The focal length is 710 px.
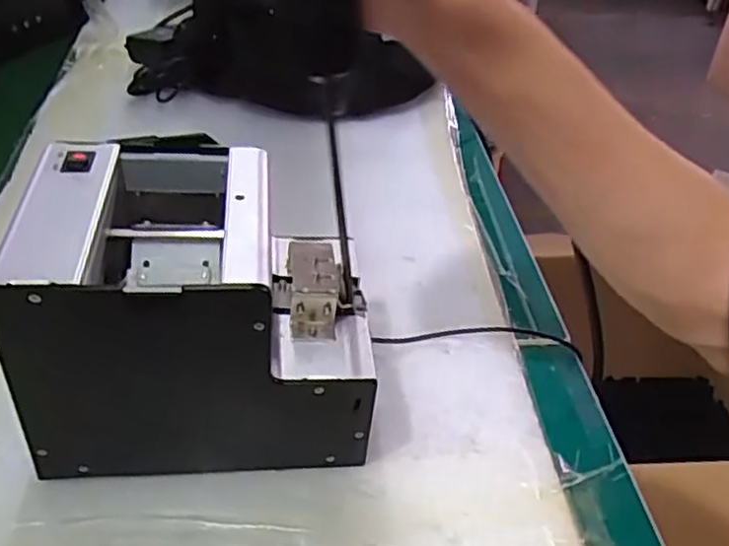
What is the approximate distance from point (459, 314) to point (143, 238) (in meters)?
0.240

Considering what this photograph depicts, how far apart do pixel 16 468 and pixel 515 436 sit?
28.9 cm

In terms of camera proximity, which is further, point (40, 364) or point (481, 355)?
point (481, 355)

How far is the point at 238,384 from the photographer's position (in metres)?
0.360

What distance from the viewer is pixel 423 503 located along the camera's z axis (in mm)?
395

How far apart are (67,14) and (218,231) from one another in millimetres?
724

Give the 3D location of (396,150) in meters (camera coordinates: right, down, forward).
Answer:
(0.030, -0.116, 0.667)

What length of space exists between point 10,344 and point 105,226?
2.98 inches

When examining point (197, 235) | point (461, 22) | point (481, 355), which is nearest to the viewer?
point (461, 22)

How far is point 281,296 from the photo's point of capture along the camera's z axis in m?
0.420

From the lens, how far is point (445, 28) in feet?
0.915

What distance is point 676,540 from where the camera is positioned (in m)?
0.796

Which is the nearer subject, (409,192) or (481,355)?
(481,355)

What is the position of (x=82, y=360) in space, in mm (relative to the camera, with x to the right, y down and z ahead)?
(-134, 42, 338)

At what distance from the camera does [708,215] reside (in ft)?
1.092

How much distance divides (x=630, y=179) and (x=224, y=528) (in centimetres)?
27.1

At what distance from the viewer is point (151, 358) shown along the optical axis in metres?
0.343

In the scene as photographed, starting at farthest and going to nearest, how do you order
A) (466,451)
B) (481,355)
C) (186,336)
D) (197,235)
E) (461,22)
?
(481,355), (466,451), (197,235), (186,336), (461,22)

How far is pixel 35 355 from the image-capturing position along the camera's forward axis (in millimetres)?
332

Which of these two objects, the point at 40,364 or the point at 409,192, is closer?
the point at 40,364

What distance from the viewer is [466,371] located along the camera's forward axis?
477mm

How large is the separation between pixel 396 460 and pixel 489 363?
0.345 ft

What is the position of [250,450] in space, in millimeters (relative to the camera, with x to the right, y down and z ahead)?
(-64, 99, 395)
